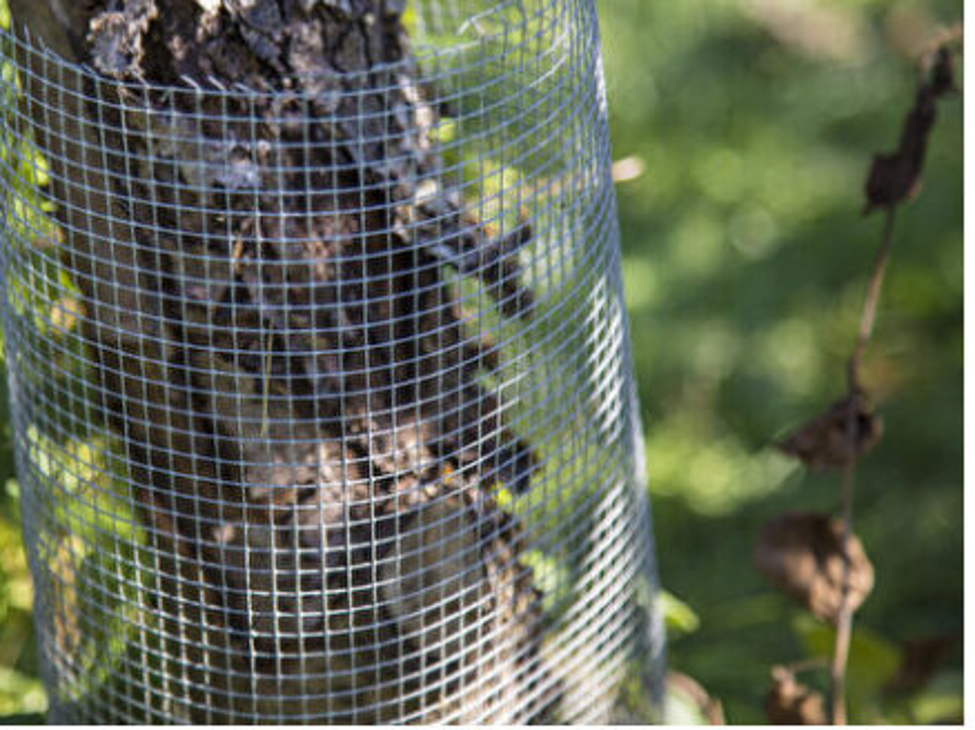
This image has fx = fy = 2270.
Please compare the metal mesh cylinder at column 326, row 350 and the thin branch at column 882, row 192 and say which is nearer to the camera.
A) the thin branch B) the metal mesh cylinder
B) the metal mesh cylinder
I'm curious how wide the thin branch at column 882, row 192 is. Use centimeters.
0.5 cm
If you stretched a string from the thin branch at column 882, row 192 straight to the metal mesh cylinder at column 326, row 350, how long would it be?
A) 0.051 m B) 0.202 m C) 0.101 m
B) 0.202 m
